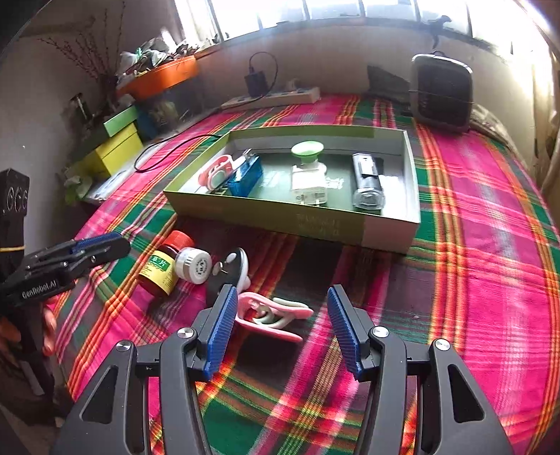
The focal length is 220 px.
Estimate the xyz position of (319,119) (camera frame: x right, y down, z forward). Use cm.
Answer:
(7.0, -19.3, 35.4)

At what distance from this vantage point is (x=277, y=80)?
1.715 ft

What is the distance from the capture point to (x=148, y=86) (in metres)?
0.461

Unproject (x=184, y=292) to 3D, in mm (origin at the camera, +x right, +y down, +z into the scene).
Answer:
(-80, 53, 166)

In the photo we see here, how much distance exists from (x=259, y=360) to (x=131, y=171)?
50.5 centimetres

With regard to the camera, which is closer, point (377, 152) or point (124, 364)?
point (124, 364)

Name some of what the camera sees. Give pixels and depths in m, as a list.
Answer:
- white-capped vial (194, 264): 0.155 m
- brown red-capped bottle (162, 269): 0.152 m
- black disc (233, 272): 0.144 m
- small heater (442, 92): 0.232 m
- shallow green box (282, 214): 0.168 m
- pink clip (271, 313): 0.126 m

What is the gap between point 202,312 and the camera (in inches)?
3.52

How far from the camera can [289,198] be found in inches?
8.44

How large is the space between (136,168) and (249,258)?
42.5cm

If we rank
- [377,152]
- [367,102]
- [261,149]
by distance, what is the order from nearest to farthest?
1. [377,152]
2. [261,149]
3. [367,102]

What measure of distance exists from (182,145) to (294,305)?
17.01 inches

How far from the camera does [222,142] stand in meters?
0.293

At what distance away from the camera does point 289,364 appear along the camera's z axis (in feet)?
0.373

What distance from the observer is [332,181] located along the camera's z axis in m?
0.219

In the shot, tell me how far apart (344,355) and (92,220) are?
18.51 inches

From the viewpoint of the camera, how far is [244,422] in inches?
3.54
